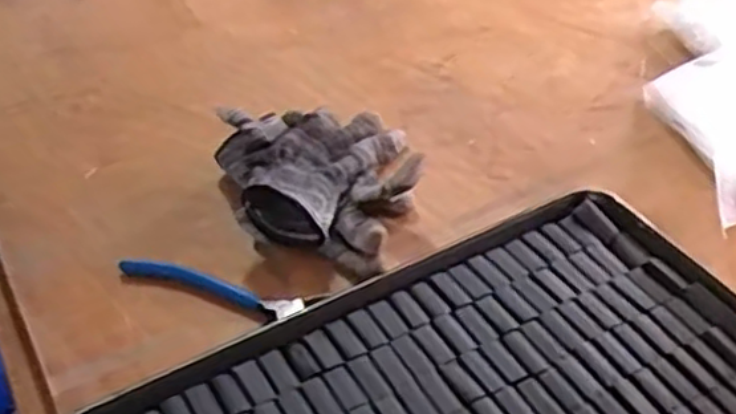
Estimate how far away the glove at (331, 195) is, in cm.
63.1
